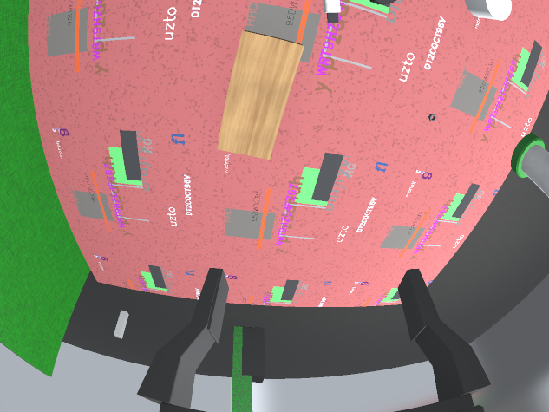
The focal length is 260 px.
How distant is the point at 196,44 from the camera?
252 mm

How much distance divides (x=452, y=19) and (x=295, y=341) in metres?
2.904

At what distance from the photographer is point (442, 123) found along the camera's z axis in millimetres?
310

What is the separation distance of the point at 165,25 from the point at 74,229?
421mm

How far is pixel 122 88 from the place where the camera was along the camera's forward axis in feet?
0.903

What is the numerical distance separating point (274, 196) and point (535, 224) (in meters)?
2.768

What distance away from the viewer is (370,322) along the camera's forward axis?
238.4cm

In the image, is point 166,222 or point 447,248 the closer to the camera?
point 166,222

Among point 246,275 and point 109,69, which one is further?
point 246,275

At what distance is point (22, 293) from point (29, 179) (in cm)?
20.4

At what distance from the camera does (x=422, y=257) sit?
0.497 metres

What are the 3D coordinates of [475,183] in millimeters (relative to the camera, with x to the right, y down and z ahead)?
(362, -41, 376)

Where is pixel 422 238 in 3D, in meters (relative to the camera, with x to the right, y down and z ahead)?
(0.292, 0.066, 0.460)

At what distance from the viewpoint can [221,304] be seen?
107mm

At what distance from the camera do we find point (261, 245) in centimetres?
45.2

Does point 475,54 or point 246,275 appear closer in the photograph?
point 475,54

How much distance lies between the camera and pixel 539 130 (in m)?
1.040

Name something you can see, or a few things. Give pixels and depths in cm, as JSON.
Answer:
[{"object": "nut", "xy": [434, 117], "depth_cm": 30.2}, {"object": "cylinder", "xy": [489, 7], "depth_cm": 16.5}, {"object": "plug", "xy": [331, 9], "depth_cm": 22.0}, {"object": "block", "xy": [258, 94], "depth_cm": 25.6}]
